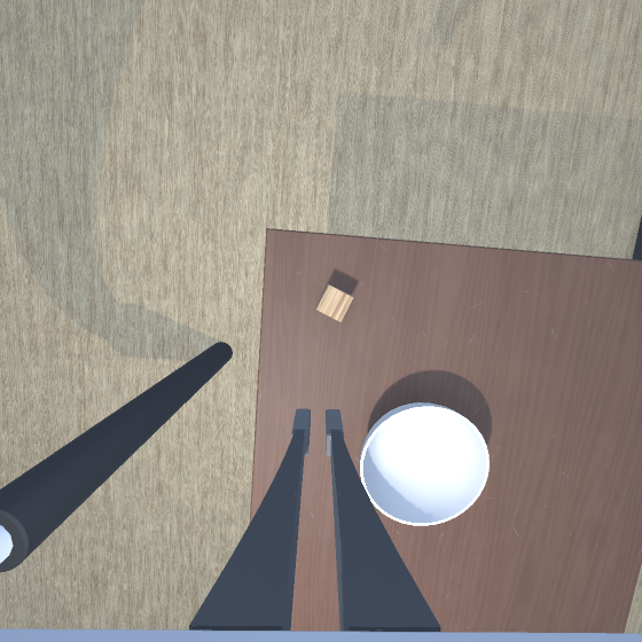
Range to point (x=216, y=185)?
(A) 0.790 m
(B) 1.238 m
B
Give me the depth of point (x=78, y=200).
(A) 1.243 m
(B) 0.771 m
A
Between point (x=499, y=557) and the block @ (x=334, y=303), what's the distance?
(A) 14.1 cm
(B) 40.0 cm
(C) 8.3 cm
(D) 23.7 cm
B
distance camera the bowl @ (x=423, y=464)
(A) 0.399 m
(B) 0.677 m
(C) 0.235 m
A
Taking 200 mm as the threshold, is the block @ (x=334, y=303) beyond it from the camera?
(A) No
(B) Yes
B
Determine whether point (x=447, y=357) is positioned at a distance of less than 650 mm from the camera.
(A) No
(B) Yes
B
